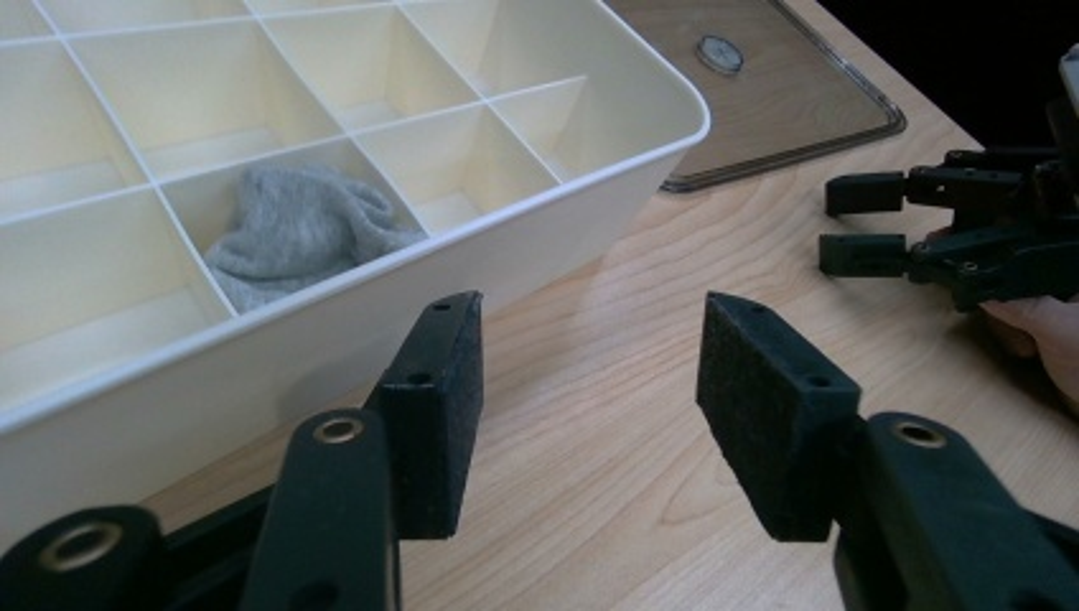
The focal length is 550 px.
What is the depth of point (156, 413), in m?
0.11
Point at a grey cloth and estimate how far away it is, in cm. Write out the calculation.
Pixel: (316, 225)
Opposite edges: (204, 258), (374, 188)
Size in pixels = sqrt((374 - 204)^2 + (258 - 188)^2) = 184 px
True size ≈ 5.1 cm
Depth = focal length * true size / size in pixels = 550 * 5.1 / 184 = 15.2 cm
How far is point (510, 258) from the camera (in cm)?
17.4
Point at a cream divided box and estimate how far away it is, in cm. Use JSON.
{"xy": [500, 108], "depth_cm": 21.8}
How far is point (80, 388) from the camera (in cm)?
9.3
